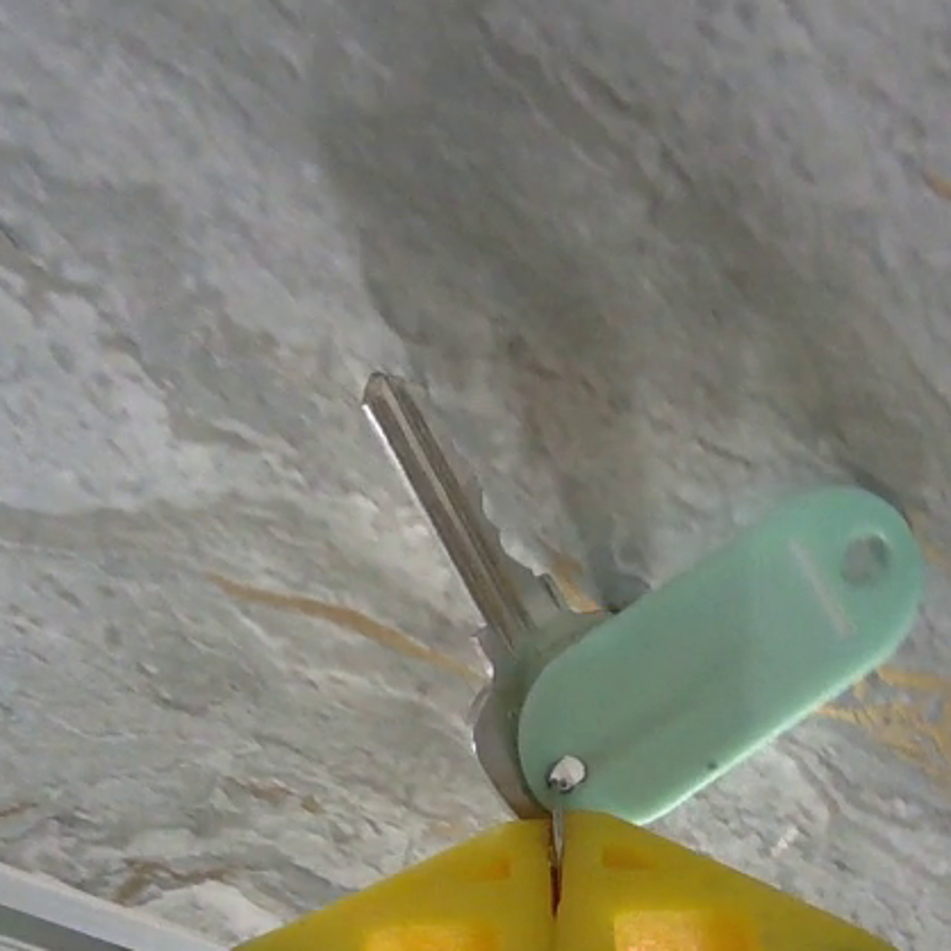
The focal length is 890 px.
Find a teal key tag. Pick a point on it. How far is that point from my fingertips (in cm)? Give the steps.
Where the fingertips would meet: at (554, 865), depth ≈ 9.3 cm
Teal key tag: at (665, 697), depth ≈ 10.0 cm
Ahead = object depth - fingertip depth = 10.0 - 9.3 = 0.7 cm
Right of the fingertips ≈ 1.3 cm
Down from the fingertips ≈ -1.6 cm
Total distance = √(ahead² + right² + down²) = √(0.7² + 1.3² + (-1.6)²) = 2.2 cm
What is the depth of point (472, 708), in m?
0.112
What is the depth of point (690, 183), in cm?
8.3
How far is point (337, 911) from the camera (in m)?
0.072
